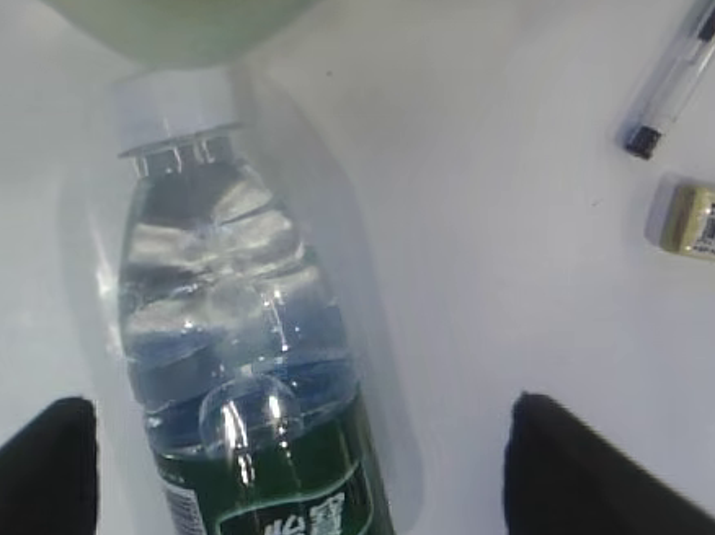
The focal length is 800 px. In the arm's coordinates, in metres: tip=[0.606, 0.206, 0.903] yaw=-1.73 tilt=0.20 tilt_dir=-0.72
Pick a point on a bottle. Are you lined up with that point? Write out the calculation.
Bottle: pixel (245, 384)
Going straight down, the gripper lands at: (263, 302)
Offset right in the picture ≈ -0.005 m
Offset up in the picture ≈ -0.019 m
Picture right, in the arm's axes = (cos(yaw), sin(yaw)) = (cos(-1.73), sin(-1.73)) = (-0.159, -0.987)
Picture up, in the arm's axes = (-sin(yaw), cos(yaw)) = (0.987, -0.159)
Move = offset right · picture right + offset up · picture up = -0.005 · (-0.159, -0.987) + (-0.019) · (0.987, -0.159) = (-0.018, 0.008) m
Goal = tip + move = (0.606, 0.206) + (-0.018, 0.008) = (0.588, 0.214) m
Length of the move = √((-0.018)² + 0.008²) = 0.01970 m
Lined up (within 0.02 m)? 0.01970 < 0.02, so yes
